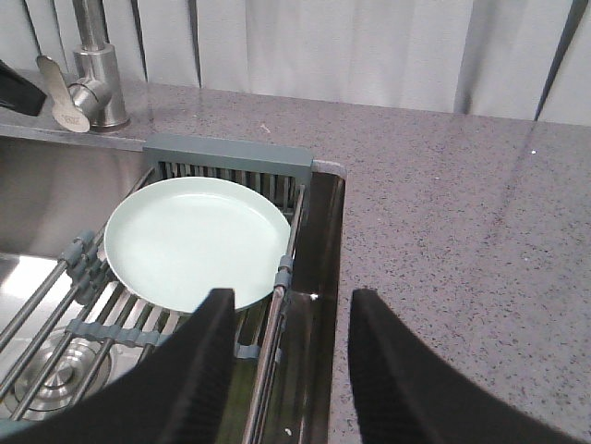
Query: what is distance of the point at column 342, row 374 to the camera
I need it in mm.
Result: 291 millimeters
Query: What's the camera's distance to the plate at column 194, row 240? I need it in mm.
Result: 464 millimeters
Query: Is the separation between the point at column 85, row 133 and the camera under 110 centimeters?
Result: yes
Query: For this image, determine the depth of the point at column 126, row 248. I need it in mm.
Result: 434 millimeters
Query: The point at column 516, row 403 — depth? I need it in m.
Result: 0.278 meters
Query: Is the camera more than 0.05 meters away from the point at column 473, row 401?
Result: yes
